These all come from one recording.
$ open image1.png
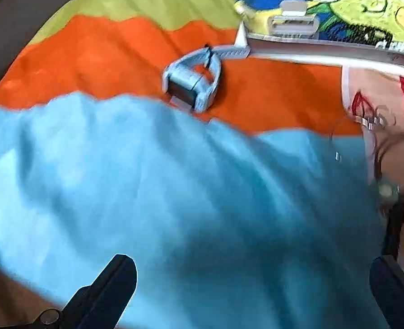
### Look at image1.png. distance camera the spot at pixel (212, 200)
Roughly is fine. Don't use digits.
nineteen centimetres

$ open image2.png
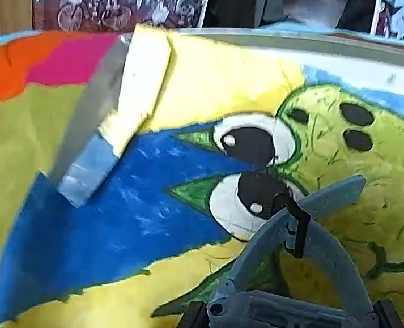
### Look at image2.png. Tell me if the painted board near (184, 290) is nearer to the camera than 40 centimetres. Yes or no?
yes

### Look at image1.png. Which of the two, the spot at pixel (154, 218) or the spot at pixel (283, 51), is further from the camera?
the spot at pixel (283, 51)

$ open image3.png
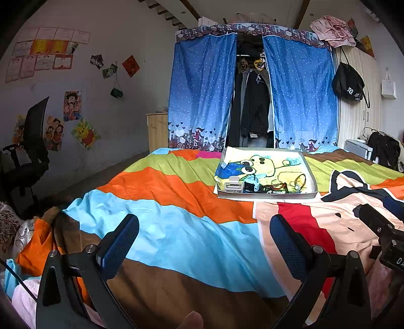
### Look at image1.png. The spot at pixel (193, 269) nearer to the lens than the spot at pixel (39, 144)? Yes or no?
yes

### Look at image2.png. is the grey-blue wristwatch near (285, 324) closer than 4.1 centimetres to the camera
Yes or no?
no

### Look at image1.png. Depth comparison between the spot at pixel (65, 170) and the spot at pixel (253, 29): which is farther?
the spot at pixel (253, 29)

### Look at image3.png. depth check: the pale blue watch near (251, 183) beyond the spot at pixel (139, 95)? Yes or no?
no

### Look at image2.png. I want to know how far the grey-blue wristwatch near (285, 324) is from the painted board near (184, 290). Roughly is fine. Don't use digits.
eight centimetres

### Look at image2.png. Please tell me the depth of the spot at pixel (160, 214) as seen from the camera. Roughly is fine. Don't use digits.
nineteen centimetres

